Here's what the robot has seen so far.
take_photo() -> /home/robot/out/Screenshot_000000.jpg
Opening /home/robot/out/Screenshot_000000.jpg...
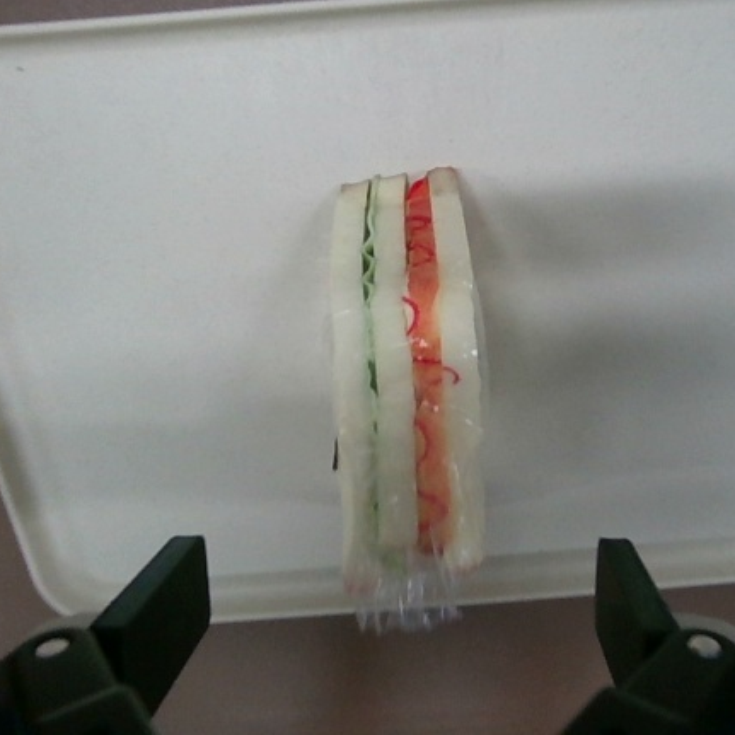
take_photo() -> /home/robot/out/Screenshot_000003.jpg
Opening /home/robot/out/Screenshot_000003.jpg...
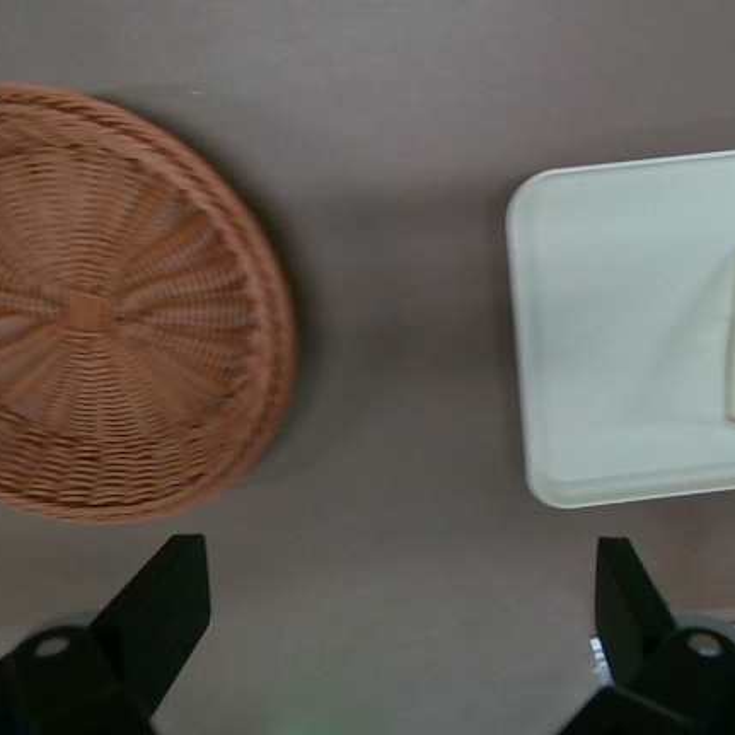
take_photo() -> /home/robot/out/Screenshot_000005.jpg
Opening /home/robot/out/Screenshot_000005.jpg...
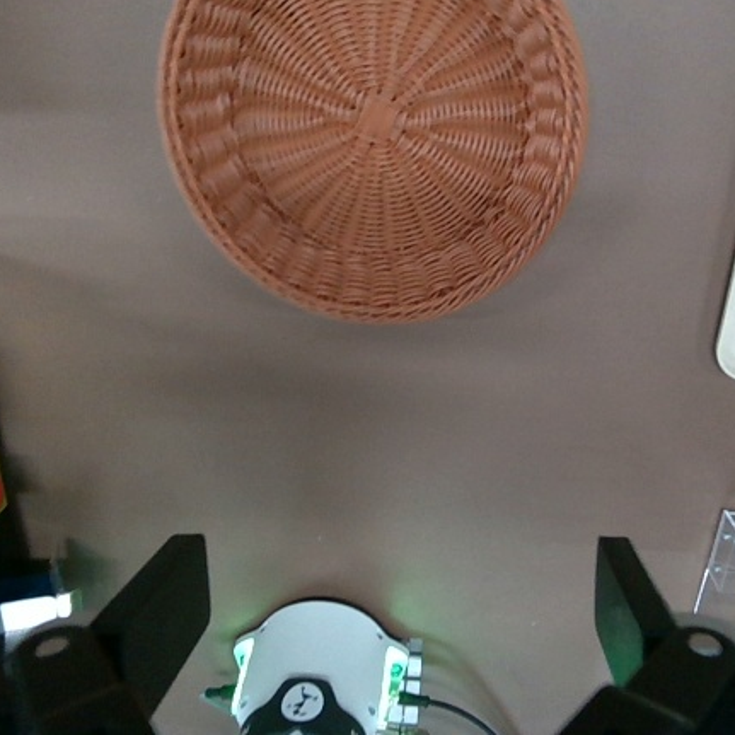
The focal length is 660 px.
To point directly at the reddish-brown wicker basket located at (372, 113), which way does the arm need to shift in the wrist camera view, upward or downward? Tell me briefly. The gripper should go up.
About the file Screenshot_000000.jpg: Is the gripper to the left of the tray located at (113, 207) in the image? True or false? False.
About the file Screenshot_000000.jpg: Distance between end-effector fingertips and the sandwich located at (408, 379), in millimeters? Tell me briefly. About 53 mm from the sandwich located at (408, 379).
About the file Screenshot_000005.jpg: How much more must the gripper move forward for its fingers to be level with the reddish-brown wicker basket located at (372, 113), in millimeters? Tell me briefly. 358 mm ahead.
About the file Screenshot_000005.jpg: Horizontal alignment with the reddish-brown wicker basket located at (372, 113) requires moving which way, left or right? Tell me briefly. Hmm, left.
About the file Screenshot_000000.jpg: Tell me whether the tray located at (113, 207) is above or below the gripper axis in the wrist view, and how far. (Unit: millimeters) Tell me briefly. 85 mm up in the tool frame.
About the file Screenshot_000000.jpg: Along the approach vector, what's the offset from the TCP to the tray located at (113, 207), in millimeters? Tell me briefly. Estimated 112 mm.
